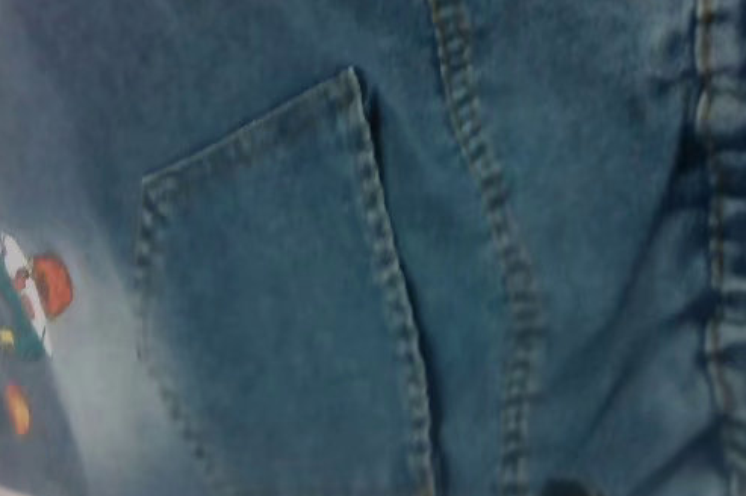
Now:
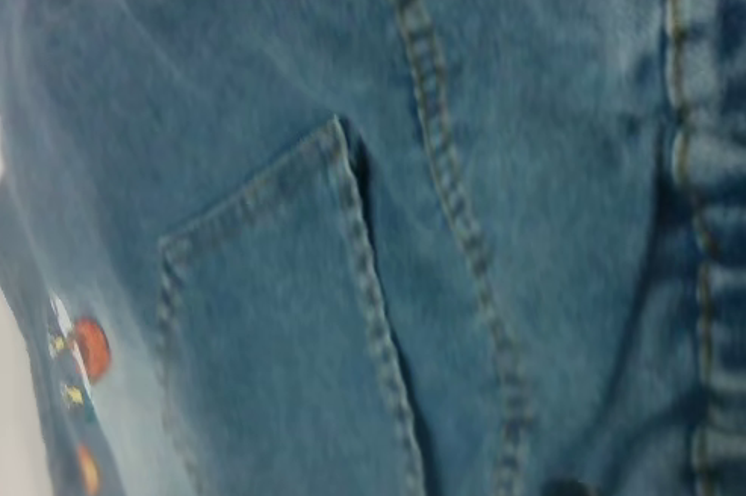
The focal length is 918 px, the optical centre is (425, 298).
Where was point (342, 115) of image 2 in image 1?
[358, 68]
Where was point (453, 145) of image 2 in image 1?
[476, 98]
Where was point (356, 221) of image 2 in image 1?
[367, 163]
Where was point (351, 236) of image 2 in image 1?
[361, 176]
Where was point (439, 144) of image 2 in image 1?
[462, 96]
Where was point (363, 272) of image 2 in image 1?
[373, 208]
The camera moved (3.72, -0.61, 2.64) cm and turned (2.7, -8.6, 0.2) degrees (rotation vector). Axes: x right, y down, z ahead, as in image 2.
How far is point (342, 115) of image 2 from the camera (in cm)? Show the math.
In image 1: (358, 68)
Lens distortion: small
With the camera's turn undone = (358, 68) rotated by (-2.7, 8.6, -0.2) degrees = (495, 113)
Disparity in x = 495 - 342 = 153 px
Pixels from centre = 495 - 425 = 70 px
Depth = (focal length × move right - pixels from centre × move ahead) / disparity = (918 × 3.72 - 70 × 2.64) / 153 = (3414.96 - 184.8) / 153 = 3230.16 / 153 = 21.1 cm
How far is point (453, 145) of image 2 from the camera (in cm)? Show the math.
In image 1: (476, 98)
Lens distortion: small
With the camera's turn undone = (476, 98) rotated by (-2.7, 8.6, -0.2) degrees = (615, 139)
Disparity in x = 615 - 453 = 162 px
Pixels from centre = 615 - 425 = 190 px
Depth = (focal length × move right - pixels from centre × move ahead) / disparity = (918 × 3.72 - 190 × 2.64) / 162 = (3414.96 - 501.6) / 162 = 2913.36 / 162 = 18.0 cm
